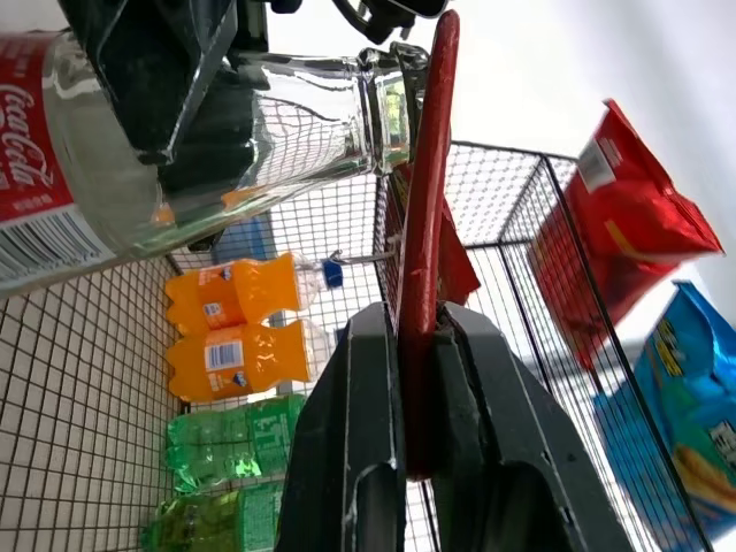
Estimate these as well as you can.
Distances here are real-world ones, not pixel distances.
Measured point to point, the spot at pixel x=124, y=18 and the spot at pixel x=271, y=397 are 358mm apart.
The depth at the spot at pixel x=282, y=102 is 113mm.
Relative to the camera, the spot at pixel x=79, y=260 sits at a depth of 108mm.
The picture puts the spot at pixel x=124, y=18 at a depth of 68mm.
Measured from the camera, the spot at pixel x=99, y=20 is 67mm away.
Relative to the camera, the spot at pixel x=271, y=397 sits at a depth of 393mm.
